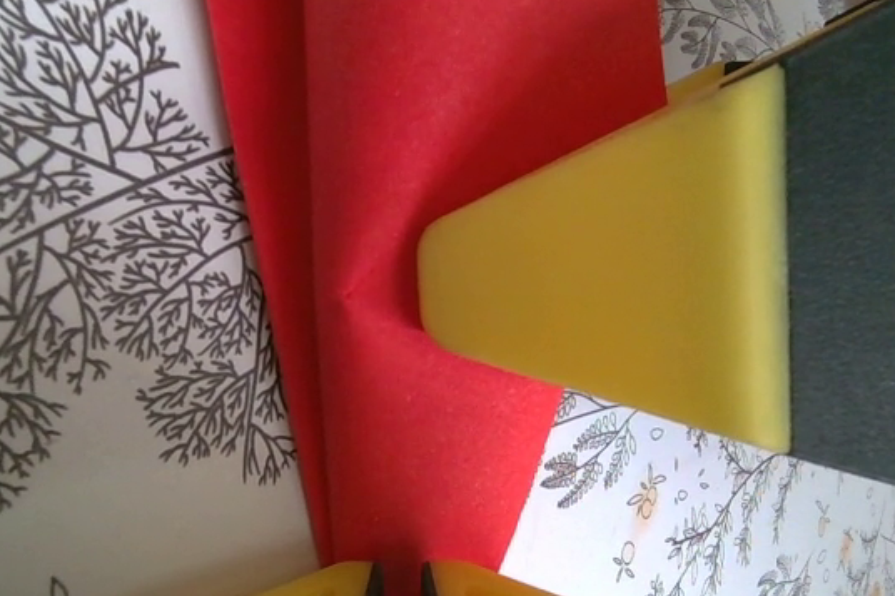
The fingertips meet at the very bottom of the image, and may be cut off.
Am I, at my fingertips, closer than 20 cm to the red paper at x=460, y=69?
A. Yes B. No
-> A
